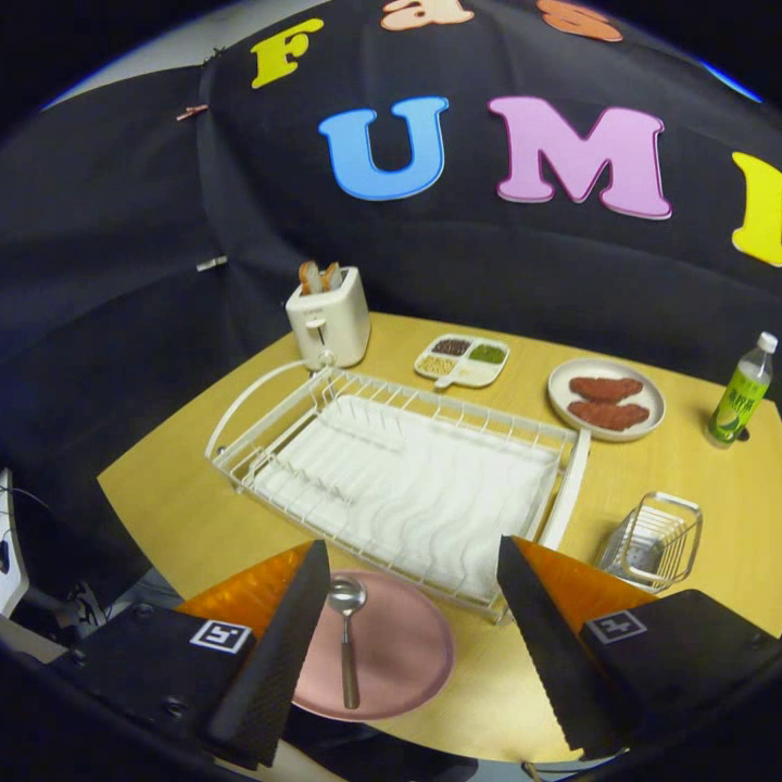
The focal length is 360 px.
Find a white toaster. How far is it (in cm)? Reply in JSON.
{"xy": [328, 315], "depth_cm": 55.9}
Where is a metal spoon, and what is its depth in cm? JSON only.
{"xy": [347, 635], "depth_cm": 25.5}
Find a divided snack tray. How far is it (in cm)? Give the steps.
Location: (463, 360)
Opposite edges: (415, 362), (506, 362)
Size in pixels = 506 - 415 = 91 px
Actual size ≈ 16.2 cm
Depth = focal length · actual size / size in pixels = 360 · 16.2 / 91 = 64.1 cm
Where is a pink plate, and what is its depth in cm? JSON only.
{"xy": [393, 653], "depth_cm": 24.1}
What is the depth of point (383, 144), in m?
0.56
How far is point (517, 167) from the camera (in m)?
0.52
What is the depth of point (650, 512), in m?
0.30
